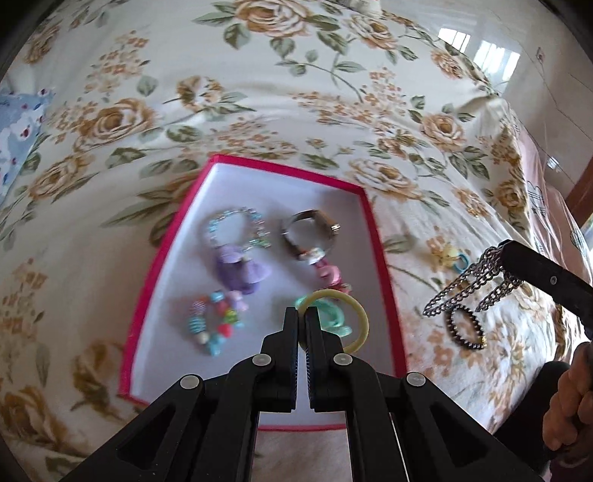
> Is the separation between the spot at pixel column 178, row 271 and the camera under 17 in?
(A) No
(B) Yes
(B) Yes
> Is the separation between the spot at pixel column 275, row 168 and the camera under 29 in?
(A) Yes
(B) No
(A) Yes
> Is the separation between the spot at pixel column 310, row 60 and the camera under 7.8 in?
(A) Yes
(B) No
(B) No
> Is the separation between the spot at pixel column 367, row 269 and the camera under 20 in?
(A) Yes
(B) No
(A) Yes
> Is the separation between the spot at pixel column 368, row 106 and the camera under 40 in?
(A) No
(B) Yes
(B) Yes
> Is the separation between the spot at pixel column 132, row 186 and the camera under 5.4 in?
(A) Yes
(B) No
(B) No
